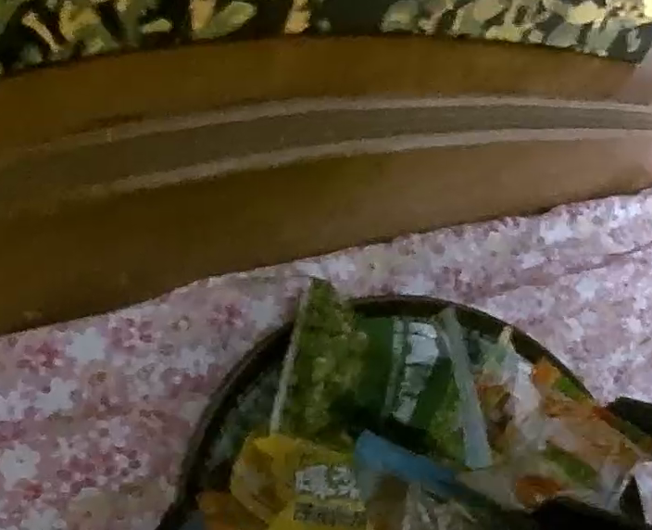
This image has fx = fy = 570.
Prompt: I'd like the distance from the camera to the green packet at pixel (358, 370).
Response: 16.1 centimetres

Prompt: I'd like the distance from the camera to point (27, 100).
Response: 13.5 centimetres

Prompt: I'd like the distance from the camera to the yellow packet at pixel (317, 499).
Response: 13.0 centimetres

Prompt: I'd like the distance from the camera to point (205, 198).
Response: 15.6 centimetres

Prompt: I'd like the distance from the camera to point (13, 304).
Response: 14.5 centimetres

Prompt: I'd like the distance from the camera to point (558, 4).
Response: 21.1 centimetres

